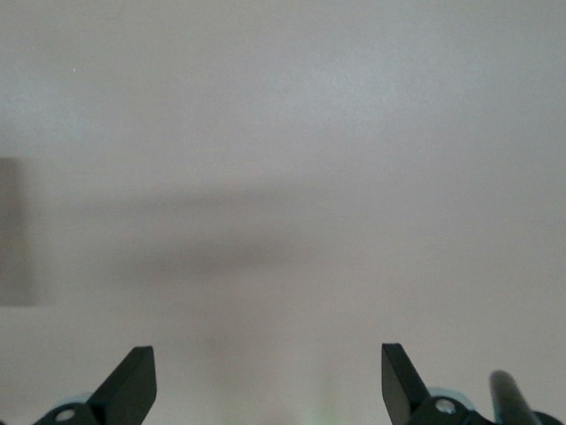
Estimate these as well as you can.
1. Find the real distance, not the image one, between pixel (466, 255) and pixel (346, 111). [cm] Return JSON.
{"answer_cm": 30.2}
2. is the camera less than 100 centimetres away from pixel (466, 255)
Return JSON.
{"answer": true}
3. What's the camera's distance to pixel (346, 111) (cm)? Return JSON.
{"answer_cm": 58.0}
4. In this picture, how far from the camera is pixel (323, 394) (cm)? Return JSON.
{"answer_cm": 67.9}
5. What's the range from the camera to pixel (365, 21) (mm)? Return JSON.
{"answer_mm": 552}
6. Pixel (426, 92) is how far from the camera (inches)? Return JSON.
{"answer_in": 22.4}
